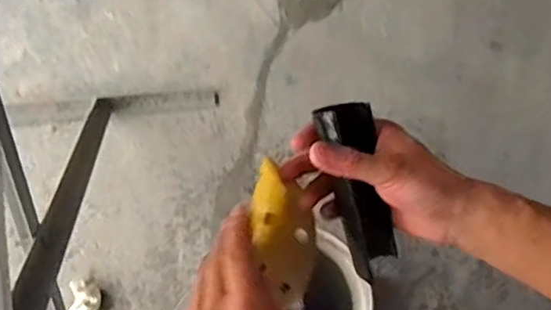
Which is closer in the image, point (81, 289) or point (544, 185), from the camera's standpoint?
point (81, 289)

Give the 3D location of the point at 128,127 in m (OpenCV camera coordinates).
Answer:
(-0.385, -0.070, 1.512)

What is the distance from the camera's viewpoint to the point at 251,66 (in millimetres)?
1557

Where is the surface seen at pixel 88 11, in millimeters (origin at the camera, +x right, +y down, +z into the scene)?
(-509, -393, 1593)

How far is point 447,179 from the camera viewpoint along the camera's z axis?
39.9 centimetres

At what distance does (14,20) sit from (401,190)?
4.909 ft

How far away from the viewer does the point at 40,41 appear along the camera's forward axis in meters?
1.586

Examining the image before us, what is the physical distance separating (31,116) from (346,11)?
0.888 meters

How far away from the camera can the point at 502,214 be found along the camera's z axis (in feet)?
1.313

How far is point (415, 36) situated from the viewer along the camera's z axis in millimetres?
1565

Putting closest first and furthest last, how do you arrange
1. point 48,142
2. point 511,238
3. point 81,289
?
point 511,238
point 81,289
point 48,142

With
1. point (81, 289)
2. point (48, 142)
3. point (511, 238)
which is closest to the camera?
point (511, 238)

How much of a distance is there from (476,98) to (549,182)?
0.307m

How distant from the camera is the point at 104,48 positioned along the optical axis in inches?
61.69

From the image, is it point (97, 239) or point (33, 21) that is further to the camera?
point (33, 21)

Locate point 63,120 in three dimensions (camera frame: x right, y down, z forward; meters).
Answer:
(-0.561, -0.089, 1.533)

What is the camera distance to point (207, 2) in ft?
5.116

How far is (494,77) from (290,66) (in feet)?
1.855

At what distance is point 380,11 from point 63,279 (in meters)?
1.075

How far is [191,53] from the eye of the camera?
1.559 metres

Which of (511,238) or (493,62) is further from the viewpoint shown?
(493,62)

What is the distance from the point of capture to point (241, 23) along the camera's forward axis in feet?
5.087

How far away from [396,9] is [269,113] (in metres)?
0.453
